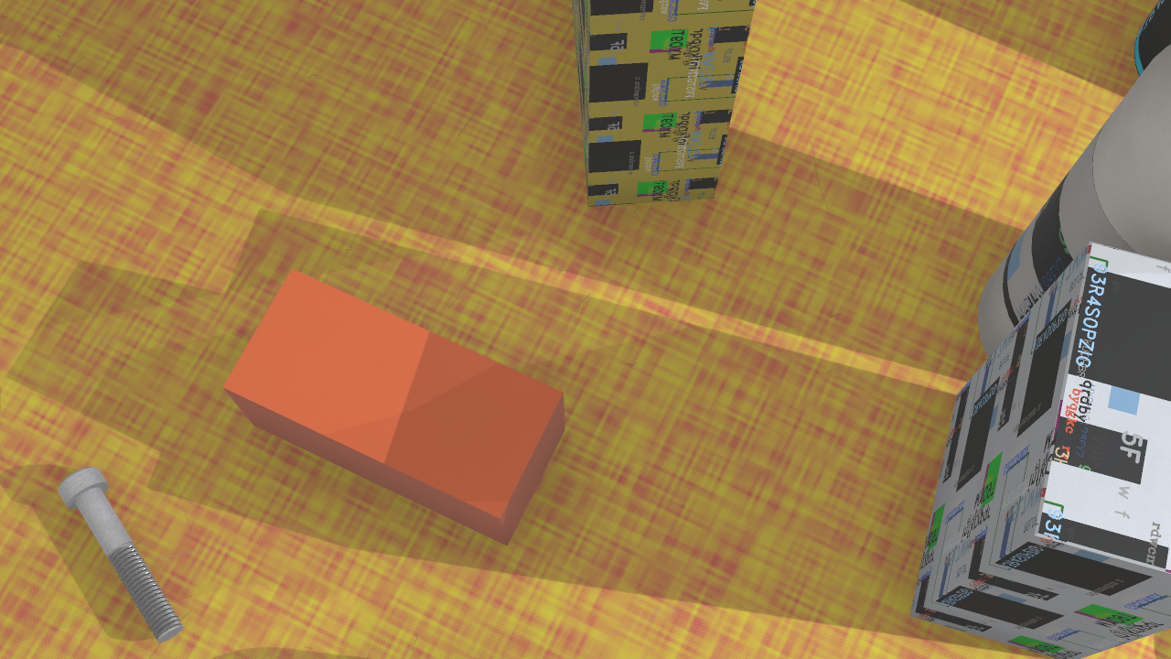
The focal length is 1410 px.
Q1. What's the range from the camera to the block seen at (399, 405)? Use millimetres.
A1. roughly 557 mm

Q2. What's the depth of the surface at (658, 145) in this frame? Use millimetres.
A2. roughly 592 mm

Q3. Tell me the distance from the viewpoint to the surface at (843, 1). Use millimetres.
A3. roughly 683 mm

